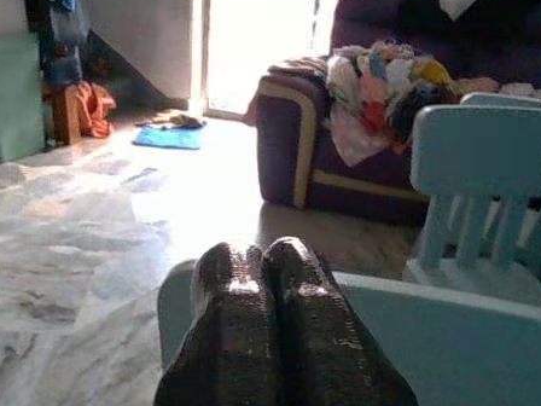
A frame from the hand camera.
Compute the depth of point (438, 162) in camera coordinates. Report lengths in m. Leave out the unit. 1.07
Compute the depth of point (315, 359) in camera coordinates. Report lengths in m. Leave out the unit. 0.06
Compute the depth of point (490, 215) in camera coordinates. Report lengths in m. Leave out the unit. 1.29
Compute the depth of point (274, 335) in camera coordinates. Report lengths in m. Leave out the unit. 0.07
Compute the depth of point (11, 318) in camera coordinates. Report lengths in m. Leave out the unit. 1.28
